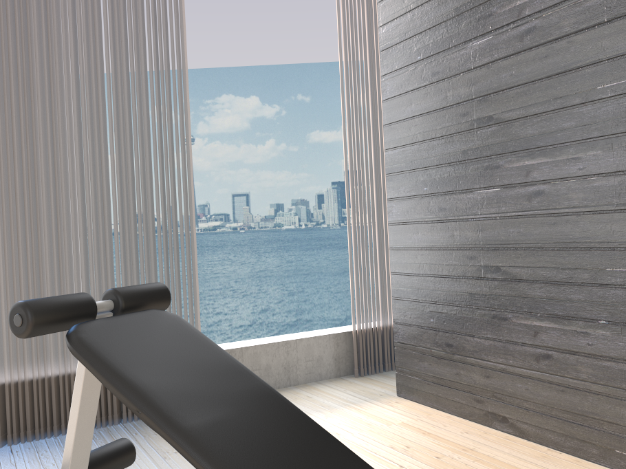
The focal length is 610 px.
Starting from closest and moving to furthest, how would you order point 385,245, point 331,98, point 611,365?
point 611,365, point 385,245, point 331,98

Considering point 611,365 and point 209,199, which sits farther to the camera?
point 209,199

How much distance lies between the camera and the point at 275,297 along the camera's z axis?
106ft

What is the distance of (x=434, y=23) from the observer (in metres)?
2.76

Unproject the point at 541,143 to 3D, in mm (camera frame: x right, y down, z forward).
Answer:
(856, -342, 2284)

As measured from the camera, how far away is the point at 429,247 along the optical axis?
9.40 ft

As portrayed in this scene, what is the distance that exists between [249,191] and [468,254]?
30.1m

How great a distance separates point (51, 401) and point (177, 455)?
75 centimetres

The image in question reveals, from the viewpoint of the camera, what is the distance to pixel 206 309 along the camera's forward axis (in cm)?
3239

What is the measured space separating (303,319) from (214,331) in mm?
4786

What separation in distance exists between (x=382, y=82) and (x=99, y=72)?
139cm

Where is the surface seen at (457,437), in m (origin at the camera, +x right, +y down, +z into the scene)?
(0.59, 0.83, 2.48)

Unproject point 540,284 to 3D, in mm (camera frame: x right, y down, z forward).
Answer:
(864, 190, 2317)

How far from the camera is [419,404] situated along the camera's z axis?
2977 millimetres

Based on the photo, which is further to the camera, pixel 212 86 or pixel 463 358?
pixel 212 86

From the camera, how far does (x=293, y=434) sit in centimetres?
131

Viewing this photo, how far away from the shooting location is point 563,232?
2215mm

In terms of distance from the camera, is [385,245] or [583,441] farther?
[385,245]

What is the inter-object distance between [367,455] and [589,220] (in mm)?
1191

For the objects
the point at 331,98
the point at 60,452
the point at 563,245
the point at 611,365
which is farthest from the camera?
the point at 331,98

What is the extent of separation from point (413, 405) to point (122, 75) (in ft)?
7.00

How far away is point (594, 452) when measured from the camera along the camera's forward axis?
84.6 inches

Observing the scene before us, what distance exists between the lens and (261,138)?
106 ft
